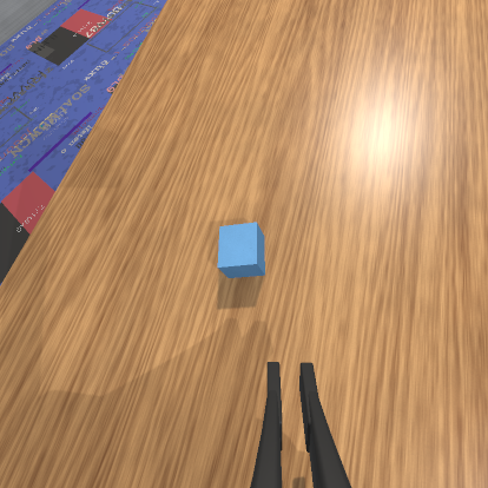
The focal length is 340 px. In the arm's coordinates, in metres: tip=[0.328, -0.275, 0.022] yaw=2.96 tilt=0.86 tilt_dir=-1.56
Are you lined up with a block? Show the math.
Block: pixel (242, 250)
Spot straight below the gripper: (302, 380)
Offset right in the picture ≈ -0.031 m
Offset up in the picture ≈ 0.071 m
Picture right, in the arm's axes = (cos(yaw), sin(yaw)) = (cos(2.96), sin(2.96)) = (-0.984, 0.181)
Picture up, in the arm's axes = (-sin(yaw), cos(yaw)) = (-0.181, -0.984)
Move = offset right × picture right + offset up × picture up = -0.031 × (-0.984, 0.181) + 0.071 × (-0.181, -0.984) = (0.018, -0.075) m
Target = tip + move = (0.328, -0.275) + (0.018, -0.075) = (0.346, -0.350) m
Length of the move = √(0.018² + (-0.075)²) = 0.077 m
Lined up (within 0.02 m)? 0.077 ≥ 0.02, so no
